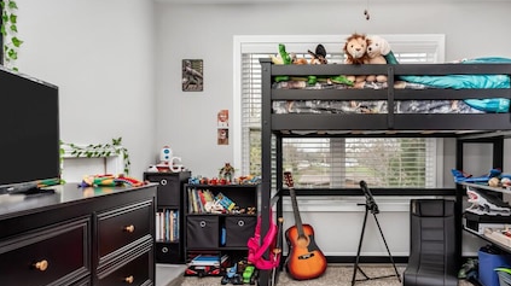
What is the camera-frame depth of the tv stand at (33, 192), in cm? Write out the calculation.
Edge pixels: (10, 193), (56, 191)
Actual size across the line of sight ~ 19.7 cm
Apparent size = sqrt((56 - 10)**2 + (193 - 191)**2) = 46 px
Focal length ~ 360 px
Depth = focal length * actual size / apparent size = 360 * 19.7 / 46 = 154.2 cm
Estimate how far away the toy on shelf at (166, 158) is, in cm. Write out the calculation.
Edge pixels: (147, 169), (185, 169)
Actual size across the line of sight ~ 34.3 cm
Apparent size = 185 - 147 = 38 px
Depth = focal length * actual size / apparent size = 360 * 34.3 / 38 = 324.9 cm
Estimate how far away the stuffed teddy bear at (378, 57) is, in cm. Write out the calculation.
Edge pixels: (378, 35), (378, 82)
Actual size across the line of sight ~ 29.3 cm
Apparent size = 82 - 35 = 47 px
Depth = focal length * actual size / apparent size = 360 * 29.3 / 47 = 224.4 cm
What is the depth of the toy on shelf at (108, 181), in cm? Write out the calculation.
Edge pixels: (80, 183), (143, 181)
Actual size across the line of sight ~ 32.4 cm
Apparent size = sqrt((143 - 80)**2 + (183 - 181)**2) = 63 px
Depth = focal length * actual size / apparent size = 360 * 32.4 / 63 = 185.1 cm
